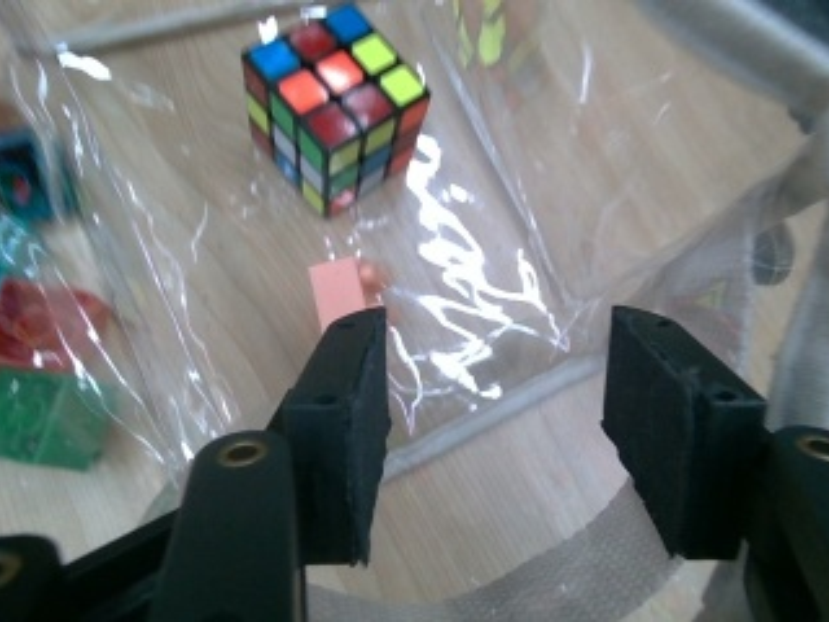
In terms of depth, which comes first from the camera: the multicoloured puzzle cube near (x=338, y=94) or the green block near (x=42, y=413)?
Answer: The green block.
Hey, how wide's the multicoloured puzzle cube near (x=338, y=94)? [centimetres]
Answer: 7.1 centimeters.
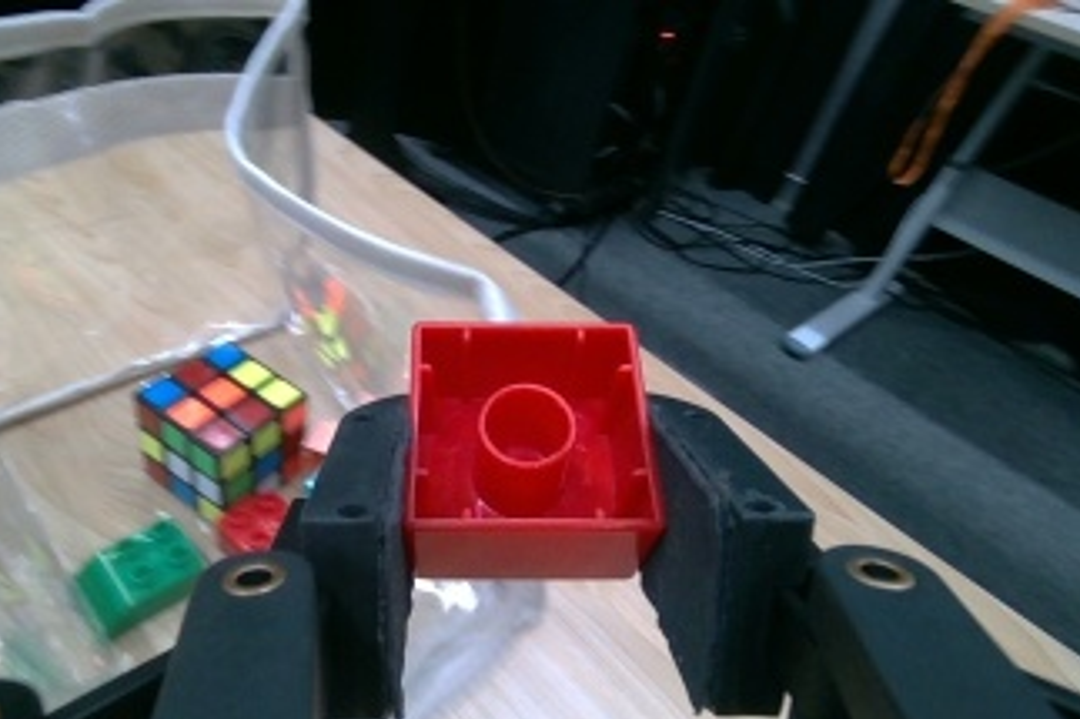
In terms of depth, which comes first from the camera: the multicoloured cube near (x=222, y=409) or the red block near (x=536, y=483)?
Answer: The red block.
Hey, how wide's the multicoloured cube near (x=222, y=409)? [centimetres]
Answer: 8.3 centimeters.
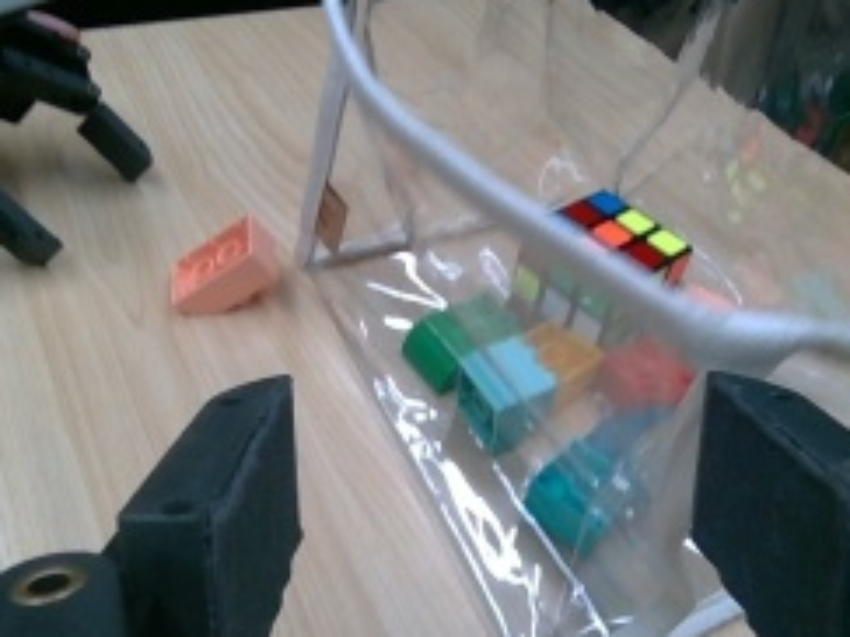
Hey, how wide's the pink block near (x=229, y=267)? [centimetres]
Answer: 5.4 centimeters.
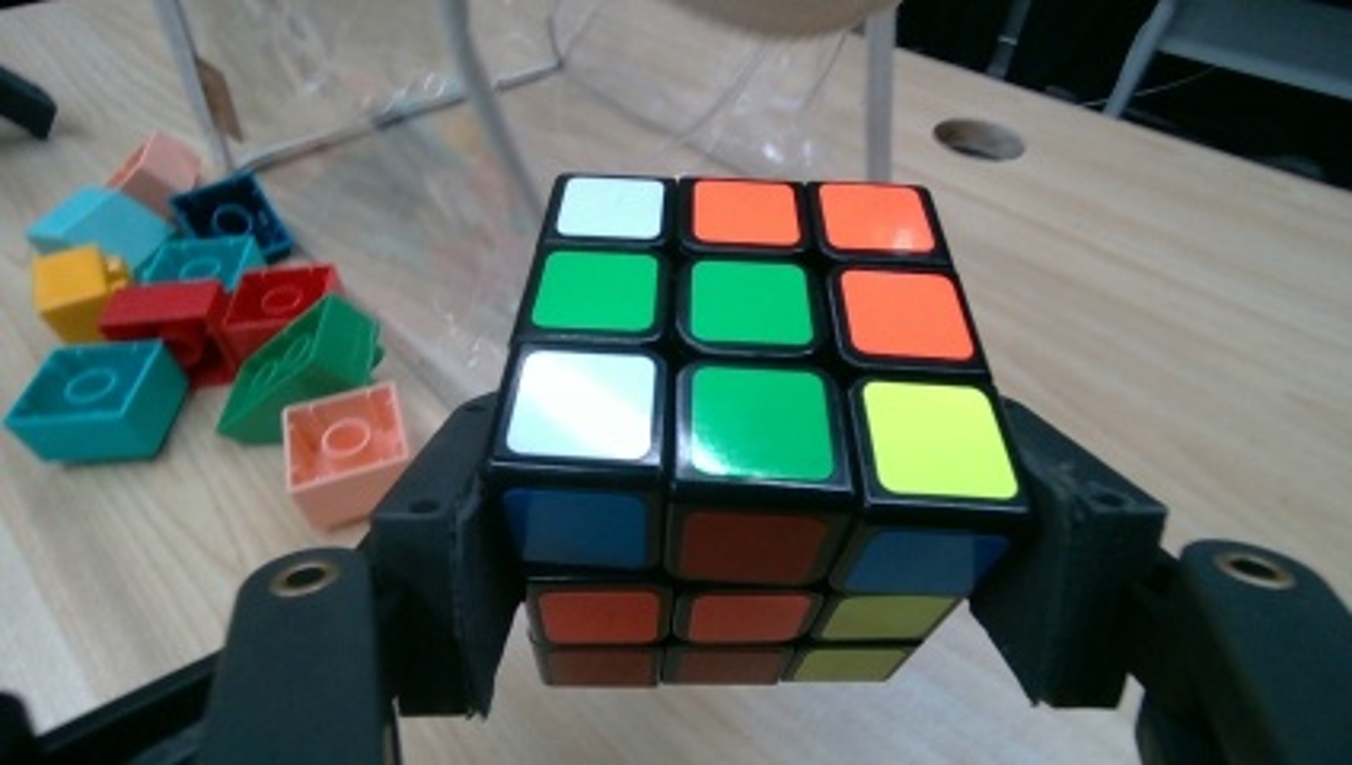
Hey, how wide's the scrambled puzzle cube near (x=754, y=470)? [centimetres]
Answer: 5.3 centimeters.
